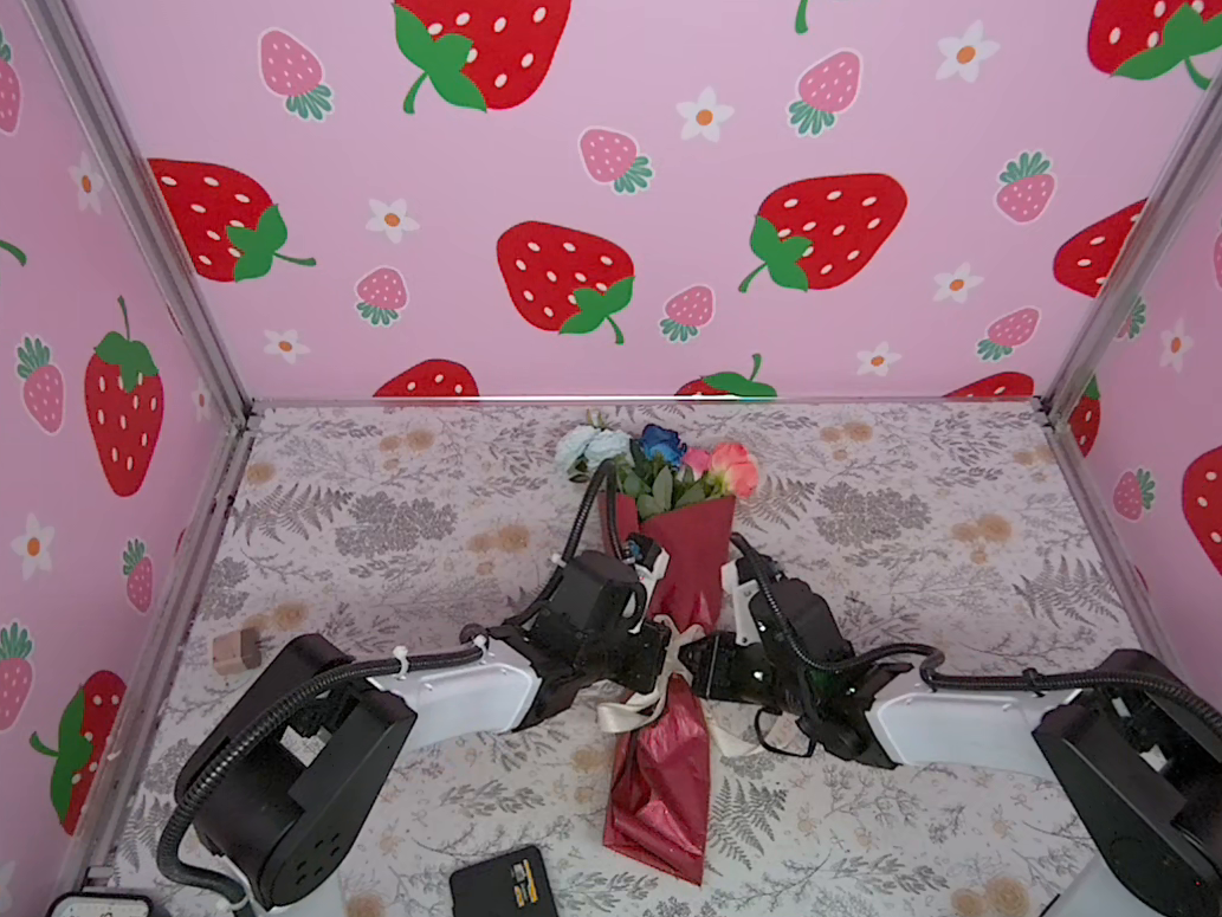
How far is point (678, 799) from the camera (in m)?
0.854
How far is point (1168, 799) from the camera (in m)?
0.470
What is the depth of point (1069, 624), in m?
1.015
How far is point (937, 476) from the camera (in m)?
1.170
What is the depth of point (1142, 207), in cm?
104.7
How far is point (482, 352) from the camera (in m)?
1.221
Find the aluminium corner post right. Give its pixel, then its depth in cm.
(1066, 388), 124.2 cm
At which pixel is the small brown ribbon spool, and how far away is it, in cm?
(246, 643), 98.8 cm
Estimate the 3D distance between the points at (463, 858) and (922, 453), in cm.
78.8
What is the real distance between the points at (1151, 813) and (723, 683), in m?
0.407
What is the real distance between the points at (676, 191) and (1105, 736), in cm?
76.4
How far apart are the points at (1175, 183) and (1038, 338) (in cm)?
26.2
